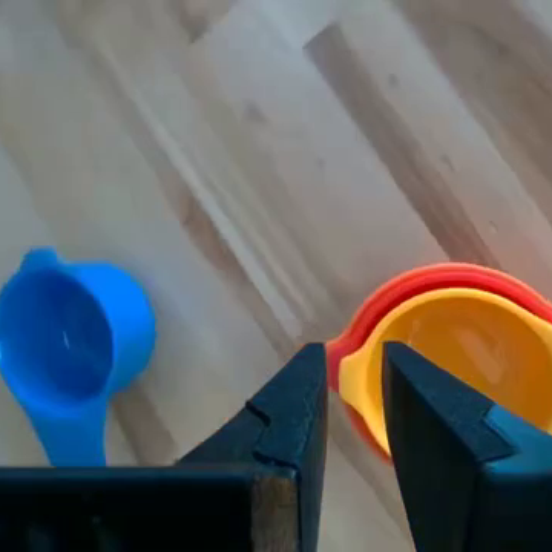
If you rotated the image a full 360 degrees, which side of the yellow cup at (548, 368) would the orange cup at (382, 313) be on, right or left?

Left

A person stands across from the camera looking straight at it. To that person, is the orange cup at (382, 313) on the right or left side of the yellow cup at (548, 368)?

Right

